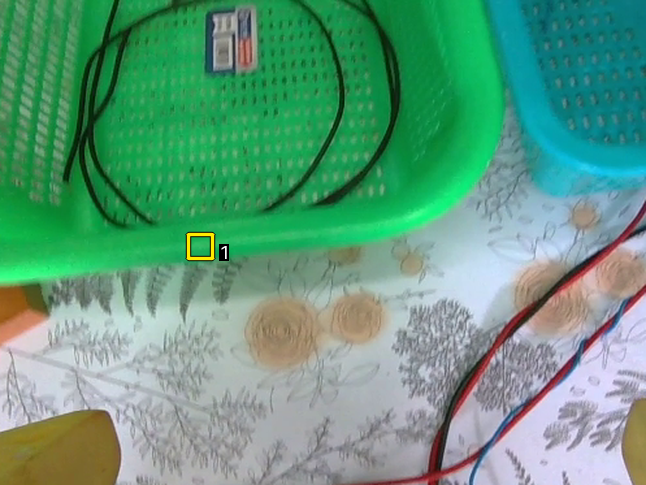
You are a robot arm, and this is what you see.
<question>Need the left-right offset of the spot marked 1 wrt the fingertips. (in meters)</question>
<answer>0.062 metres left</answer>
